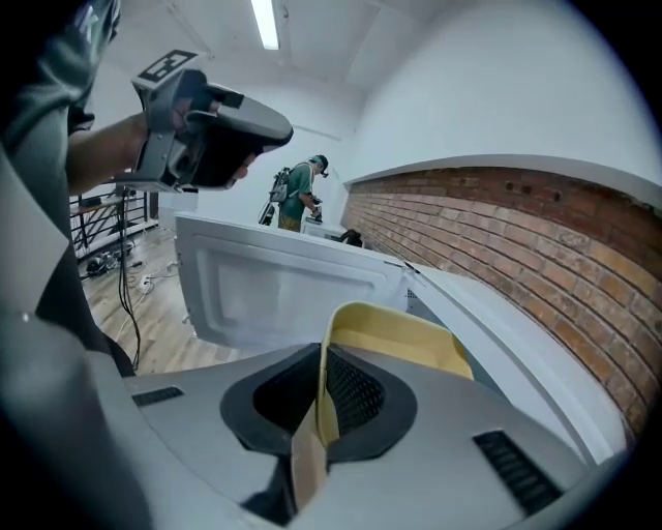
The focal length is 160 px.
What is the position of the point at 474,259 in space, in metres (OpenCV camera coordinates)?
(0.580, -0.029, 0.504)

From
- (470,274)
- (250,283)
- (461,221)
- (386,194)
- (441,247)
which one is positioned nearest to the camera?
(250,283)

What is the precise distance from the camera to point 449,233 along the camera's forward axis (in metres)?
0.64

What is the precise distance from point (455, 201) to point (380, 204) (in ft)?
2.69

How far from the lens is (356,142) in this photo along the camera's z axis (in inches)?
76.22

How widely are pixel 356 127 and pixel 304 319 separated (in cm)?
298.9

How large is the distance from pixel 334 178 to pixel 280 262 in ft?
8.55

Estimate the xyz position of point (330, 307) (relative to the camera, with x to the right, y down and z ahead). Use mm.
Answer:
(-1, 65, 241)

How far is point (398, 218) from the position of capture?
1062mm

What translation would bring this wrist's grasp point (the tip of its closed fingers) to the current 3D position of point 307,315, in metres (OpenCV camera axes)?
(-0.031, 0.026, 0.138)

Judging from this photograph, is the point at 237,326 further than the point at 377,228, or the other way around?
the point at 377,228

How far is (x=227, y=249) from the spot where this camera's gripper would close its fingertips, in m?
0.16

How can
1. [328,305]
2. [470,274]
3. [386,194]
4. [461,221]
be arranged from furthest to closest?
[386,194] → [461,221] → [470,274] → [328,305]

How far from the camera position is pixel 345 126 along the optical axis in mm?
2022

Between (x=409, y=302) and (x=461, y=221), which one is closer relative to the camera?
(x=409, y=302)

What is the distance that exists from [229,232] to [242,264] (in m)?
0.05

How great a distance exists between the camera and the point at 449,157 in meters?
0.51

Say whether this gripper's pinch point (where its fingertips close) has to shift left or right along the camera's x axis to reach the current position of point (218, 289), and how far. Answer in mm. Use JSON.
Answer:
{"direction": "left", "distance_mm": 163}

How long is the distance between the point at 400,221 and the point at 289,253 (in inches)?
41.64

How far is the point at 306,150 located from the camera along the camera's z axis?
2140mm

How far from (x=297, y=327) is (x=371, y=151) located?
1751 mm

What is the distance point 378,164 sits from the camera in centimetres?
119.2

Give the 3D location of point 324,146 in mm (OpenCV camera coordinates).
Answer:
(-107, -1914, 2140)

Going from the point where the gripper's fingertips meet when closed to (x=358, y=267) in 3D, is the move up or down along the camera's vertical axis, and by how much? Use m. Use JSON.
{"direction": "up", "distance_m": 0.051}

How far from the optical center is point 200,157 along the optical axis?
11.1cm

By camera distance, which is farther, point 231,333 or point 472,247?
point 472,247

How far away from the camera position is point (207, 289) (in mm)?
203
